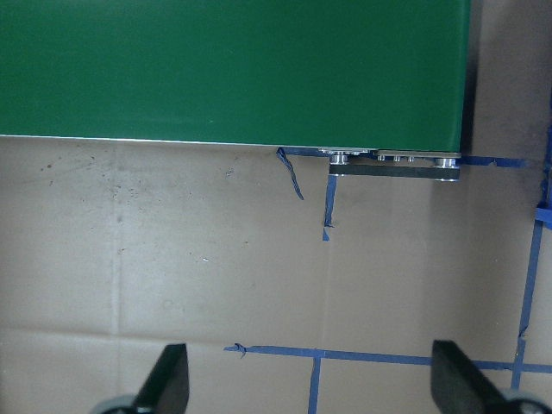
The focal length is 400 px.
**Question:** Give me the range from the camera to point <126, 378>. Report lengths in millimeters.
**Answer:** Somewhere near 492 mm.

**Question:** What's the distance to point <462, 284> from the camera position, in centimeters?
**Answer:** Somewhere near 46.4 cm.

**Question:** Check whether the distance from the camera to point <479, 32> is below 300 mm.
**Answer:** Nope

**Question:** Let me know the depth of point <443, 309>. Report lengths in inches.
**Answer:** It's roughly 18.4 in from the lens.

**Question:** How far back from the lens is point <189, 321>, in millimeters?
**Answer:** Roughly 481 mm from the viewpoint.

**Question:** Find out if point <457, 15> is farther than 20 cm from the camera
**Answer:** Yep

